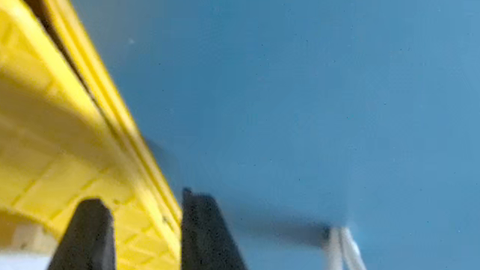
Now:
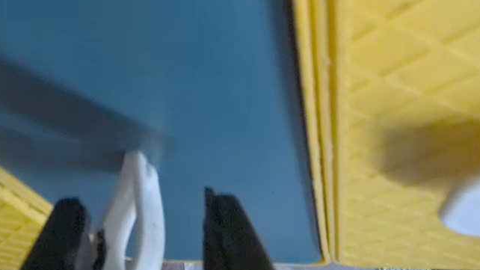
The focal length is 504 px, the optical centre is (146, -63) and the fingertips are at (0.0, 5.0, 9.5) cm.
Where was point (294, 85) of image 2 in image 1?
out of view
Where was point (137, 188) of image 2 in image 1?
[347, 266]
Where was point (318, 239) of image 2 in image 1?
out of view
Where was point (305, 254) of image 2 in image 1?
out of view
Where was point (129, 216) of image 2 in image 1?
out of view
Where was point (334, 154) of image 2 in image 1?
out of view
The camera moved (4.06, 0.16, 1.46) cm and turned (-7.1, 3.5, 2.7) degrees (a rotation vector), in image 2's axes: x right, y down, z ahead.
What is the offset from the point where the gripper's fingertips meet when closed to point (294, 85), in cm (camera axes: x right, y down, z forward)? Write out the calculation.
Match in image 1: out of view, so can't triangulate
Depth by eye ≈ 7.5 cm
Right of the camera = (x − centre x) × depth ÷ focal length = (294 − 146) × 7.5 ÷ 504 = 2.2 cm
Down from the camera = (y − centre y) × depth ÷ focal length = (85 − (-63)) × 7.5 ÷ 504 = 2.2 cm
From the fingertips = (right, down, depth) − fingertips = (2.2, 2.2, 7.5) − (0.0, 5.0, 9.5) = (2.2, -2.8, -2.0) cm
Would the fingertips close on that exact spot? no
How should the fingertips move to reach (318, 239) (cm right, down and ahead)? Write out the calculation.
Match in image 1: out of view, so can't triangulate
Depth by eye ≈ 13.0 cm
Right of the camera ≈ 4.4 cm
Down from the camera ≈ 7.3 cm
From the fingertips = (right, down, depth) − fingertips = (4.4, 7.3, 13.0) − (0.0, 5.0, 9.5) = (4.4, 2.3, 3.5) cm
Would the fingertips close on that exact spot? no
